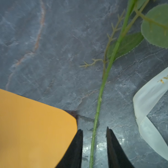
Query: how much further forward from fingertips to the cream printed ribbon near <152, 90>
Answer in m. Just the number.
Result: 0.040
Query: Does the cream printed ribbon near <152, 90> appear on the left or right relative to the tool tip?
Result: right
